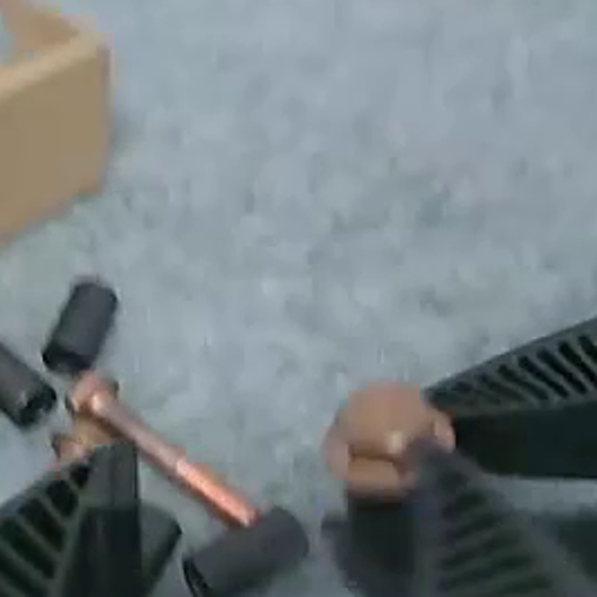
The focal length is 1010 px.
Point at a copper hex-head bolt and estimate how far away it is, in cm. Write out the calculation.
Pixel: (387, 414)
Opposite edges: (342, 478), (424, 399)
Span in the image = sqrt((424 - 342)^2 + (478 - 399)^2) = 114 px
True span ≈ 1.9 cm
Distance from the camera = focal length * true span / span in the image = 1010 * 1.9 / 114 = 16.8 cm
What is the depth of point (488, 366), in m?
0.19
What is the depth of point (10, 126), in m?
0.36
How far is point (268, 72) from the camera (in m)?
0.50
